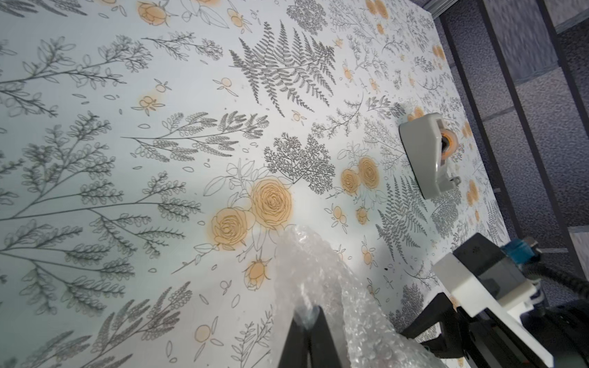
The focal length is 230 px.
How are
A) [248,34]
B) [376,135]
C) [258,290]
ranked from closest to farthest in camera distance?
[258,290], [248,34], [376,135]

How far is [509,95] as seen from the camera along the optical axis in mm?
562

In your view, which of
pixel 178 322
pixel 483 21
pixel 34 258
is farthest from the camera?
pixel 483 21

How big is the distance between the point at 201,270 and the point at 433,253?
322 mm

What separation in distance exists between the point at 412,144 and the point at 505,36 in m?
0.490

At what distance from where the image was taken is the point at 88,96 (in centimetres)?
14.4

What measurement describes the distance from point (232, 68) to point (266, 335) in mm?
204

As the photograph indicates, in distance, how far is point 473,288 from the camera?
6.00 inches

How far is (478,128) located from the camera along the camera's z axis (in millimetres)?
626

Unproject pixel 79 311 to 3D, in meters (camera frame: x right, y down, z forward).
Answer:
(-0.107, 0.060, 0.121)

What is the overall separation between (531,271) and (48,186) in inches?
11.95

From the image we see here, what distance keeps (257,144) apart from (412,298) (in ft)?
0.829

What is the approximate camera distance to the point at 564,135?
1.642 feet

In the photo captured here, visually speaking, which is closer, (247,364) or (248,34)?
(247,364)

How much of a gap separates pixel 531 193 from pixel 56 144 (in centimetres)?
84.9

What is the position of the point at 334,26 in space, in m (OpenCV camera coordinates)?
(0.056, -0.202, 0.318)

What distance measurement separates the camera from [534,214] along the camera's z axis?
0.565 m

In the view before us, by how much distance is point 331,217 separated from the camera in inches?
9.22

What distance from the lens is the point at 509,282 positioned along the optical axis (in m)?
0.151

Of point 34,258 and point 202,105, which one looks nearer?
point 34,258

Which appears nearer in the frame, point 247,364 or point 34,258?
point 34,258

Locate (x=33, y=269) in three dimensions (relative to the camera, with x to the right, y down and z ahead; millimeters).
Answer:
(-123, 38, 116)

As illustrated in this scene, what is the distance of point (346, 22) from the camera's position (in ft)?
1.109
